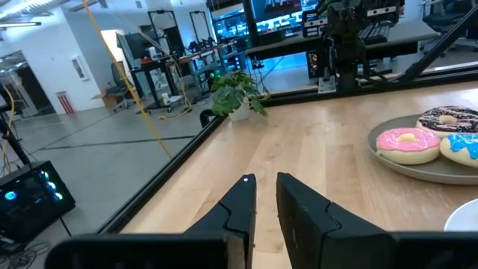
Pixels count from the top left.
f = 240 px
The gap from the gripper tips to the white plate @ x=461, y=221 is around 0.251 m.
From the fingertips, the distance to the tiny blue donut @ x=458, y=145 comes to 0.335 m.
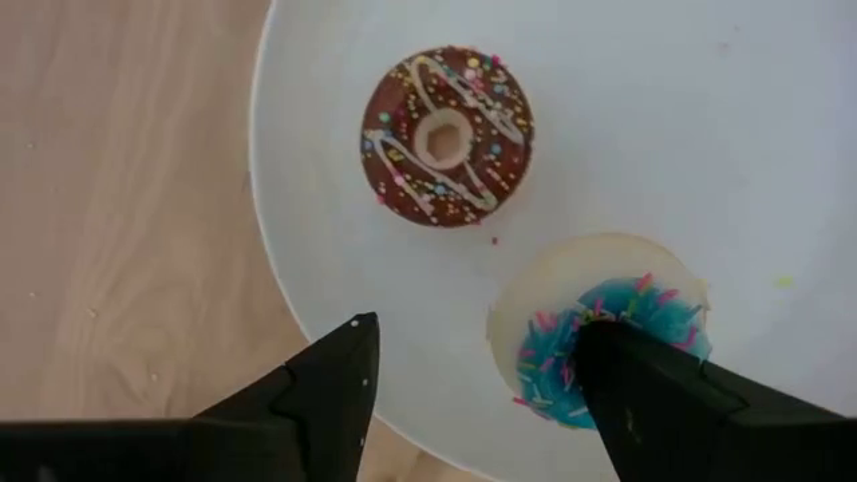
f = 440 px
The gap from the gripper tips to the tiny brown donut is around 0.052 m.
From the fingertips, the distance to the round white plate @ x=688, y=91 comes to 0.087 m.
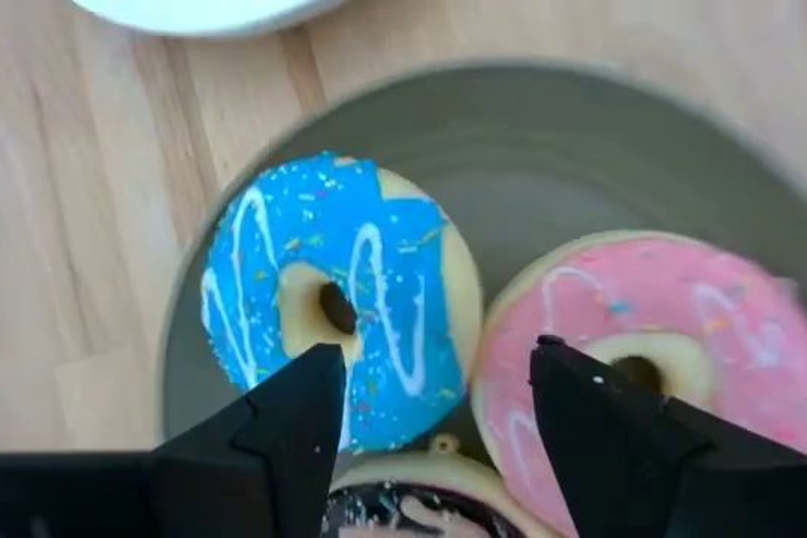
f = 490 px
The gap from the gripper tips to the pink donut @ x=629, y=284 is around 0.046 m.
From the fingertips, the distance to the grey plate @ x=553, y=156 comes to 0.071 m.
